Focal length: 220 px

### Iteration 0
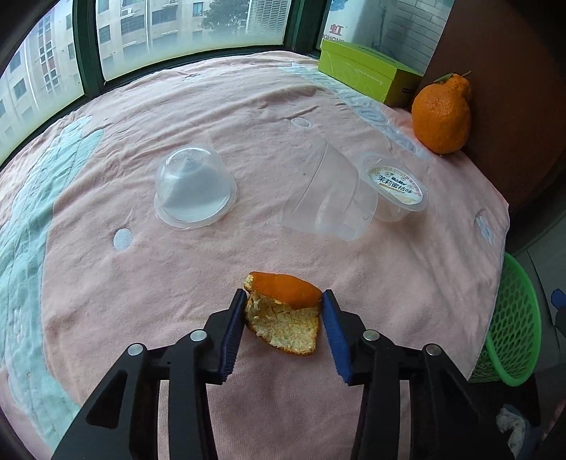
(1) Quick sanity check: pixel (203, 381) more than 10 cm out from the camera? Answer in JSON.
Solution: {"result": false}
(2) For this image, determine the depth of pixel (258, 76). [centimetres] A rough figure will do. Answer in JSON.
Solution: {"result_cm": 32}
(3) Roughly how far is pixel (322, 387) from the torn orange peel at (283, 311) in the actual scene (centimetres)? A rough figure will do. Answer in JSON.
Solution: {"result_cm": 5}

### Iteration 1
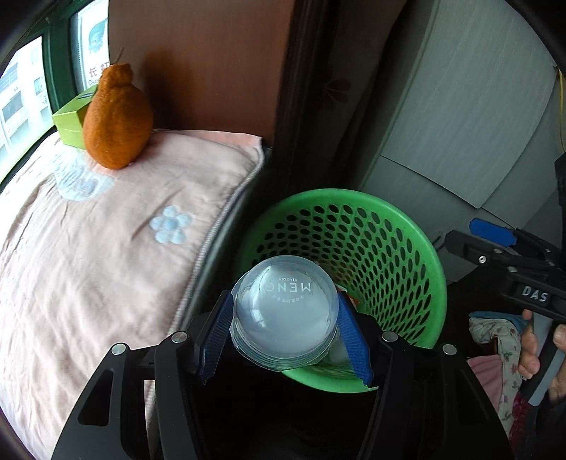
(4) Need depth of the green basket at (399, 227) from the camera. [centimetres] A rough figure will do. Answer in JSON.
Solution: {"result_cm": 29}
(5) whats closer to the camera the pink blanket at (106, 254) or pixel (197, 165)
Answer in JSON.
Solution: {"result": "pink blanket at (106, 254)"}
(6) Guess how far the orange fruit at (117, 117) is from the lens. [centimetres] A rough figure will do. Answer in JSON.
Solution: {"result_cm": 17}
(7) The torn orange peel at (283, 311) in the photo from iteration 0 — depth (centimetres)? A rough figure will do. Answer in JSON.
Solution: {"result_cm": 11}
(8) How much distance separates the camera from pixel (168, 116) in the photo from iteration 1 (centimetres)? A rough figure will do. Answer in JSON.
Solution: {"result_cm": 26}
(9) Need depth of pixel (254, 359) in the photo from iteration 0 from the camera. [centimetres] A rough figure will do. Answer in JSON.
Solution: {"result_cm": 11}
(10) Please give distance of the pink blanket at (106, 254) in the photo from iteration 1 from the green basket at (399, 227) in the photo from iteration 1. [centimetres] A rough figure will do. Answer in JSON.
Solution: {"result_cm": 37}
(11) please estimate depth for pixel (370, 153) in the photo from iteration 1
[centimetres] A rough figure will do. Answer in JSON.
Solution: {"result_cm": 50}
